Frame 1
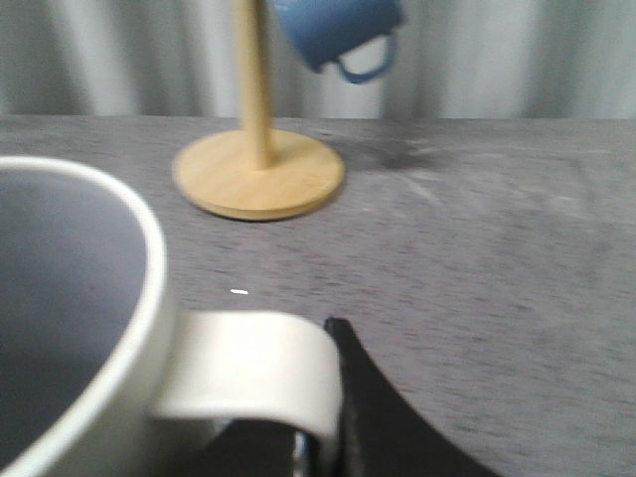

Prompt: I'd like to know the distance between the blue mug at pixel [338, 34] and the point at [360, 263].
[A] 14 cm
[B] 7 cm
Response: [A] 14 cm

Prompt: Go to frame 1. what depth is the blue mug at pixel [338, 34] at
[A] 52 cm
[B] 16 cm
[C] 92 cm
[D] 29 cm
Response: [D] 29 cm

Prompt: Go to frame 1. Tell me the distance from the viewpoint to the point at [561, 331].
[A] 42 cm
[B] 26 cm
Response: [B] 26 cm

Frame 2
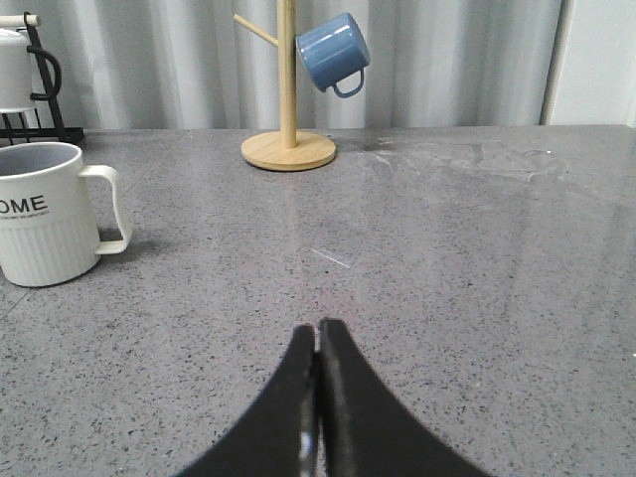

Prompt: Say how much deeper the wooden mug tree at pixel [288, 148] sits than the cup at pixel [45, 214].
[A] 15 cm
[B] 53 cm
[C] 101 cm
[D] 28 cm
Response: [D] 28 cm

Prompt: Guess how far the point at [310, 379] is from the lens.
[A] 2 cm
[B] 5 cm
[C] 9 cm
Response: [C] 9 cm

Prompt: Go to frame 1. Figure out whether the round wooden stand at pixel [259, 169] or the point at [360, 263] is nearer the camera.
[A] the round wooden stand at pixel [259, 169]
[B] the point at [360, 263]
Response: [B] the point at [360, 263]

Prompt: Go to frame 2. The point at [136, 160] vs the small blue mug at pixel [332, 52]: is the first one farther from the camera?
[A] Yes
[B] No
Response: [A] Yes

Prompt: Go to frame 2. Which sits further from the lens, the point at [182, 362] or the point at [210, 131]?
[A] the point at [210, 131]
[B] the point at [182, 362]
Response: [A] the point at [210, 131]

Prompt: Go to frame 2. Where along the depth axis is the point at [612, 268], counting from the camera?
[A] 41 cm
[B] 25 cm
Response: [A] 41 cm

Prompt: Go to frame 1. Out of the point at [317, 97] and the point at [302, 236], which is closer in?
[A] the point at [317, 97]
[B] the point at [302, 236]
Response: [B] the point at [302, 236]

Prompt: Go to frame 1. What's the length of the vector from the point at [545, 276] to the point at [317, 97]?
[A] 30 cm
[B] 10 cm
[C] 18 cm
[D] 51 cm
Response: [A] 30 cm

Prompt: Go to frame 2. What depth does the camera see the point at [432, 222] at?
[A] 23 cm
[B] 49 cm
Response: [B] 49 cm

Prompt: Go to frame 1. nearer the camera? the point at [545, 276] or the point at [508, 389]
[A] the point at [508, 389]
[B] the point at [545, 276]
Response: [A] the point at [508, 389]

